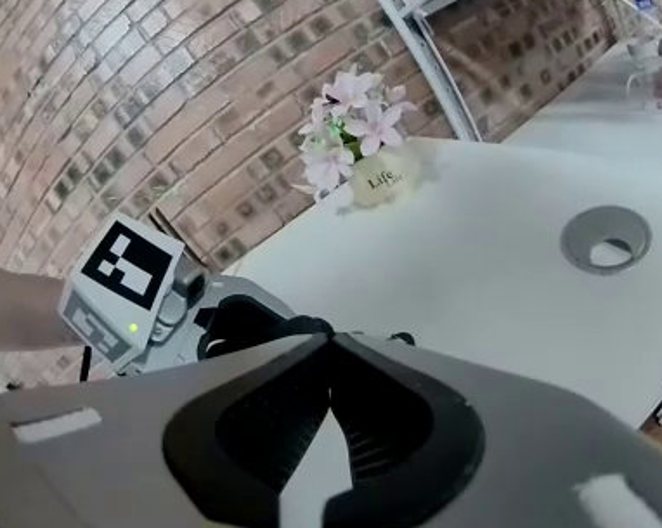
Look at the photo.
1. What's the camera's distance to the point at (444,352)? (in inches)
7.0 in
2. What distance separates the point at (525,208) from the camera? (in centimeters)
20.8 cm
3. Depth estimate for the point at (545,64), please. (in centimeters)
49.4 cm
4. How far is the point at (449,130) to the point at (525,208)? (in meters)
0.463 m
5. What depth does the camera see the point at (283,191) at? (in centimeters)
58.2 cm
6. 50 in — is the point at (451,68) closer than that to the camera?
yes
